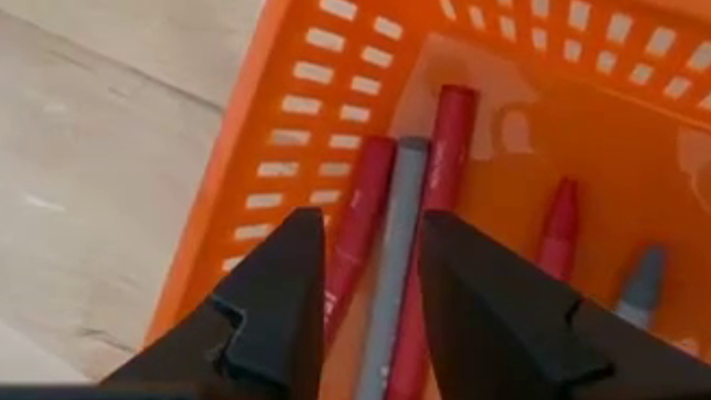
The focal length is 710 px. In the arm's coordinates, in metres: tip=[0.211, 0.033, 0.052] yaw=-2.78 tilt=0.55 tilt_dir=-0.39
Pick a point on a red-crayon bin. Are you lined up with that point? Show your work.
Red-crayon bin: at (703, 111)
Going straight down, the gripper lands at: (467, 196)
Offset right in the image ~ 0.049 m
Offset up in the image ~ 0.020 m
Image right, in the arm's axes = (cos(yaw), sin(yaw)) = (cos(-2.78), sin(-2.78)) = (-0.935, -0.354)
Image up, in the arm's axes = (-sin(yaw), cos(yaw)) = (0.354, -0.935)
Move = offset right * image right + offset up * image up = 0.049 * (-0.935, -0.354) + 0.020 * (0.354, -0.935) = (-0.039, -0.036) m
Target = tip + move = (0.211, 0.033) + (-0.039, -0.036) = (0.172, -0.003) m
Distance to move = sqrt((-0.039)**2 + (-0.036)**2) = 0.053 m
Lined up (within 0.02 m)? 0.053 >= 0.02, so no
